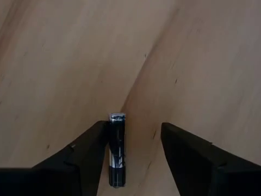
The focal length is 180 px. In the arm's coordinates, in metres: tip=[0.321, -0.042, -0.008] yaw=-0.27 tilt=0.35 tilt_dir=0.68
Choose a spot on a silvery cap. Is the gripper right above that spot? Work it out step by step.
Silvery cap: pixel (116, 148)
Spot straight below the gripper: (132, 130)
Offset right in the picture ≈ -0.012 m
Offset up in the picture ≈ -0.008 m
Picture right, in the arm's axes = (cos(yaw), sin(yaw)) = (cos(-0.27), sin(-0.27)) = (0.964, -0.267)
Picture up, in the arm's axes = (-sin(yaw), cos(yaw)) = (0.267, 0.964)
Move = offset right × picture right + offset up × picture up = -0.012 × (0.964, -0.267) + (-0.008) × (0.267, 0.964) = (-0.014, -0.005) m
New position = tip + move = (0.321, -0.042) + (-0.014, -0.005) = (0.307, -0.047) m
Distance to move = √((-0.014)² + (-0.005)²) = 0.015 m
Lined up (within 0.02 m)? 0.015 < 0.02, so yes
